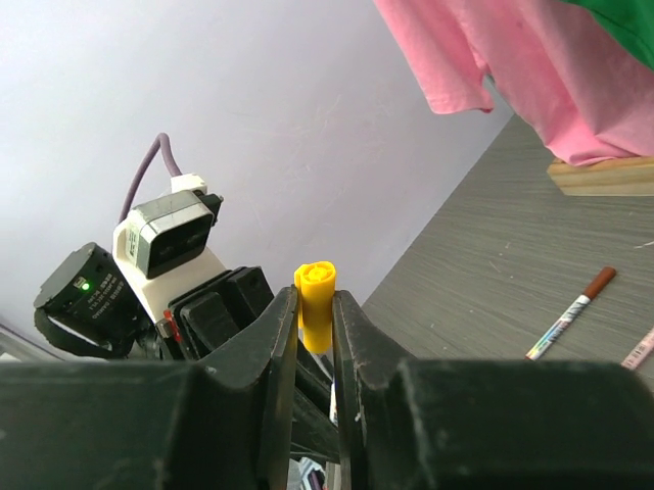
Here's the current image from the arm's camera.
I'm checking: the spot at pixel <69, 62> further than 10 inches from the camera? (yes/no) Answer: Yes
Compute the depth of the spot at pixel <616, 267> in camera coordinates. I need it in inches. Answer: The camera is 17.4 inches from the spot at pixel <616, 267>.
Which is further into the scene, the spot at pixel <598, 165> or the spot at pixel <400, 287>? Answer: Looks like the spot at pixel <400, 287>.
